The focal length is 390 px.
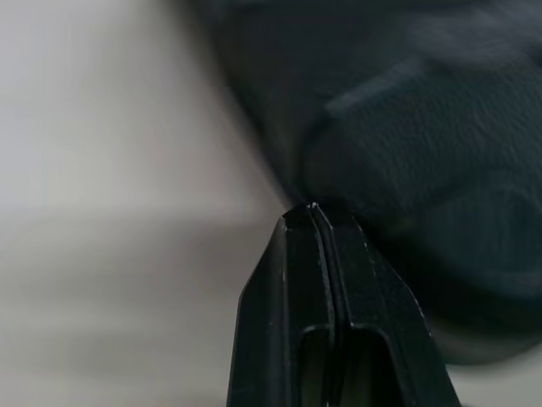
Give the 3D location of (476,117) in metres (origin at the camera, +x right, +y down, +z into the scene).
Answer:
(0.045, -0.019, 0.083)

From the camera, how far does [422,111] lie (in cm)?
8.5

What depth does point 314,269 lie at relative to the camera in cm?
6.7

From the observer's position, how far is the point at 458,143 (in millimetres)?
81

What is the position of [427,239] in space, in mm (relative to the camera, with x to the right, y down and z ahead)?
(31, 7, 76)

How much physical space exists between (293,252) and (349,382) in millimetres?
24

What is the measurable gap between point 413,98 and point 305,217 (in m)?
0.037

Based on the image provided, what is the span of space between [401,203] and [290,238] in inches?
0.97

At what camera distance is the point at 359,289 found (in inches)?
2.51

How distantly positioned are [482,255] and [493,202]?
1.1cm

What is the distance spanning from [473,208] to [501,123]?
21 millimetres

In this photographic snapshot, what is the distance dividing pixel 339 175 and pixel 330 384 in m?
0.042

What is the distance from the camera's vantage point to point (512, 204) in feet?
0.253

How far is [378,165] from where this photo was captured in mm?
82

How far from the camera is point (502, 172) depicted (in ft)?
0.259

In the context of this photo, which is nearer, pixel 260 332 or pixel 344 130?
pixel 260 332

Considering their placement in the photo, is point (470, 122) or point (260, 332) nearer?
point (260, 332)

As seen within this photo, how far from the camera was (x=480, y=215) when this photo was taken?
0.077 metres

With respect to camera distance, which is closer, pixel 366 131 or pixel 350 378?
pixel 350 378

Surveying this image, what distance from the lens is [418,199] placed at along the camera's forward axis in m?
0.078

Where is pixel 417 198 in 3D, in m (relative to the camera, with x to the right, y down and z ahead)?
(0.030, -0.001, 0.078)
